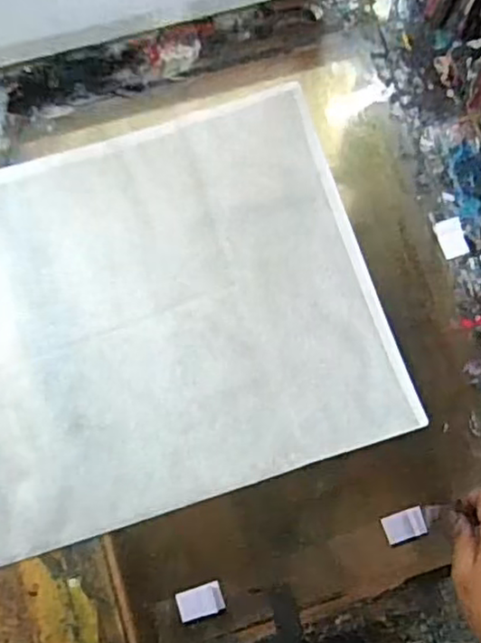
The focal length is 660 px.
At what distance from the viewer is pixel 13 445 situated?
26.28 inches

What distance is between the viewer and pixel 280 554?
620 mm

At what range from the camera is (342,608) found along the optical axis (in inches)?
23.61

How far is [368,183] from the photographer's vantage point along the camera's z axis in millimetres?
731

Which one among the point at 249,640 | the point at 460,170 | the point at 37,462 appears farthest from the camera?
the point at 460,170

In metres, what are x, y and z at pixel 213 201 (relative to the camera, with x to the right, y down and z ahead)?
(-0.028, -0.129, 0.746)

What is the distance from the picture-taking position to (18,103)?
776 mm

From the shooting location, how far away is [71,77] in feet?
2.55

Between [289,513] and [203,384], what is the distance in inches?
6.25

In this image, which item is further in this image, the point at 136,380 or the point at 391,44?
the point at 391,44

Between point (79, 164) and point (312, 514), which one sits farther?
point (79, 164)

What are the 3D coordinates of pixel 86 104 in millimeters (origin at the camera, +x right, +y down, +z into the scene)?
(-168, -235, 772)

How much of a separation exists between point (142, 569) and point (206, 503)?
8.9 cm

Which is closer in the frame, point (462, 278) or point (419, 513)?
point (419, 513)

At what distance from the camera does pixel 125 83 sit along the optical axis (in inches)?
30.56

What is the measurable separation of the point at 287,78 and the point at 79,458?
1.571ft

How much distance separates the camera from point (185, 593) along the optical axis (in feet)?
2.00

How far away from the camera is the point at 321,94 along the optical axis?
766 mm

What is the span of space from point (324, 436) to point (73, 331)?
0.926ft

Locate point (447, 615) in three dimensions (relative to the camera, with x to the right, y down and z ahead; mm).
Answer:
(201, 285, 598)

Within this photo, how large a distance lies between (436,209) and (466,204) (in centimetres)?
3.3

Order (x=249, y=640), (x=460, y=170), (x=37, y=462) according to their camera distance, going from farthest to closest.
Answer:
(x=460, y=170) > (x=37, y=462) > (x=249, y=640)

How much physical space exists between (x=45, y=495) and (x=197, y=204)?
1.140ft
